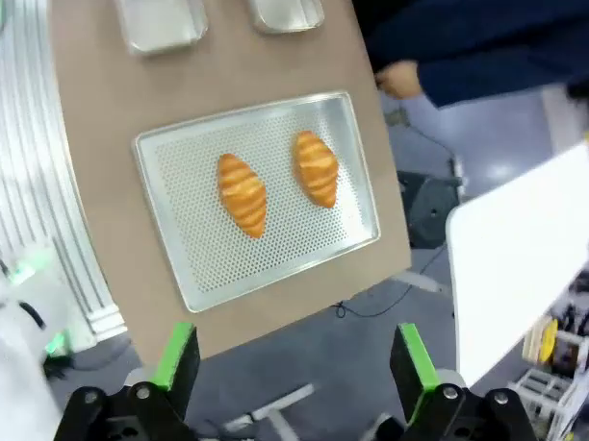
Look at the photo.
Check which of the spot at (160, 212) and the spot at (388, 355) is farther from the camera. The spot at (388, 355)
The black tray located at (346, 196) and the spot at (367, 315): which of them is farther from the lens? I don't see the black tray anywhere in the frame.
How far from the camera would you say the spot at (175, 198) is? 54.3 cm
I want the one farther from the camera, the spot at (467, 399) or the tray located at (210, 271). The tray located at (210, 271)
